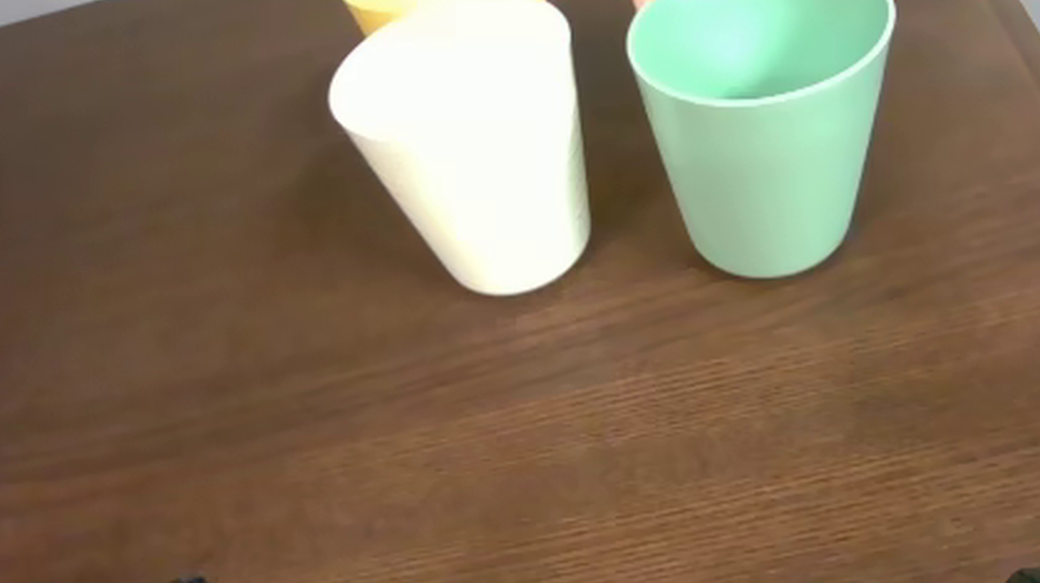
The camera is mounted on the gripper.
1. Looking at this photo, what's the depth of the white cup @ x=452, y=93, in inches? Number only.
11.1
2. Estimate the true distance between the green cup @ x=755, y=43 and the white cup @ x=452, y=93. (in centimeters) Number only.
10.6
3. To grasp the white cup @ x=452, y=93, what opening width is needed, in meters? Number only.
0.067
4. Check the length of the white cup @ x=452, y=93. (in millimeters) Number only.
96
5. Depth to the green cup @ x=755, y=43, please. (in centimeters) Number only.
27.2
